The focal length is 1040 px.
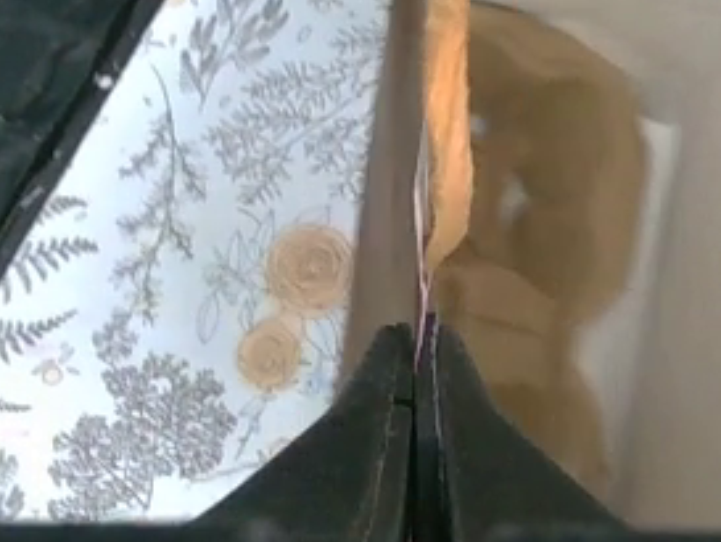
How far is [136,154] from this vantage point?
45.8 cm

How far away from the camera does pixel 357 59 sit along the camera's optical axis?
46.8 centimetres

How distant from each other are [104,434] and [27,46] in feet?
0.567

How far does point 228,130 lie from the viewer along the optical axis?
18.20 inches

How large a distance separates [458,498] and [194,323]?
14.76 inches

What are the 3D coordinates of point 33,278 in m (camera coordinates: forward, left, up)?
(0.449, 0.138, -0.003)

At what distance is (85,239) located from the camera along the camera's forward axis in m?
0.453

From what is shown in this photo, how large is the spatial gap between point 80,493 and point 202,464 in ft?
0.165

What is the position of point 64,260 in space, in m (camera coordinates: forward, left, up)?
(0.451, 0.125, 0.005)

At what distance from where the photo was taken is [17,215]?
45.4cm

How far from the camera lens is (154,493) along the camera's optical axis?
44.3 cm

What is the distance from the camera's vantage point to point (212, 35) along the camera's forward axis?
467mm

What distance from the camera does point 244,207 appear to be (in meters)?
0.459

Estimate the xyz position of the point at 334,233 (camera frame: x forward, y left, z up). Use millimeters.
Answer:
(460, 11, 17)

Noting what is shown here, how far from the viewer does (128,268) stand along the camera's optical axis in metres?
0.453

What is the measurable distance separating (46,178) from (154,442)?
123 millimetres

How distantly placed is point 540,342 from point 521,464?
0.945ft
